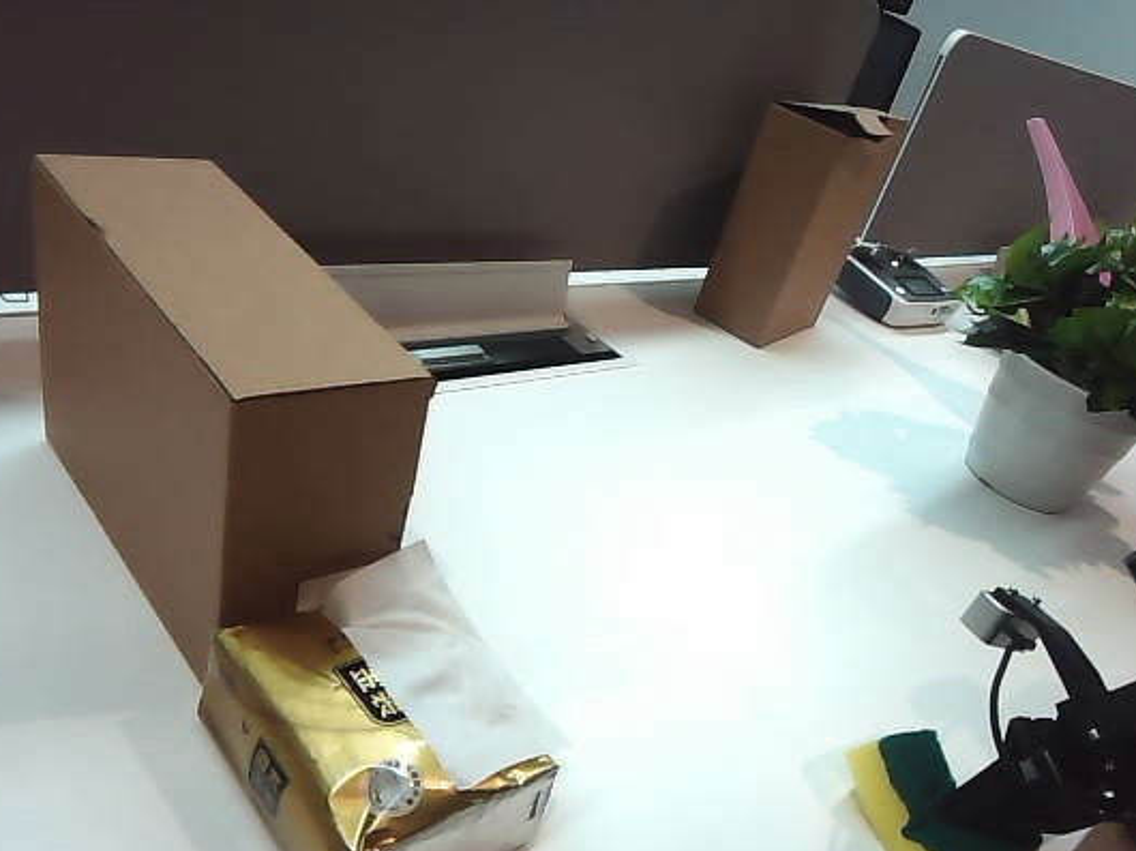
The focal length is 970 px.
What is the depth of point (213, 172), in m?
0.536
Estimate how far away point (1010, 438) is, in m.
0.936
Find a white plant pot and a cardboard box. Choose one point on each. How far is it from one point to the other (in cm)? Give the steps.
White plant pot: at (1040, 449), depth ≈ 91.9 cm
Cardboard box: at (236, 412), depth ≈ 37.6 cm
Difference across the image ≈ 53.4 cm
Depth difference = 91.9 - 37.6 = 54.3 cm
Straight-line distance = sqrt(difference across the image^2 + depth difference^2) = sqrt(53.4^2 + 54.3^2) = 76.2 cm
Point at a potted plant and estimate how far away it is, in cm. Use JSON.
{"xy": [1126, 337], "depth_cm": 81.2}
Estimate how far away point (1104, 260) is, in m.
0.877
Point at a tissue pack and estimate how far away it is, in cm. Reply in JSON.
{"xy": [365, 813], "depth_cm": 37.9}
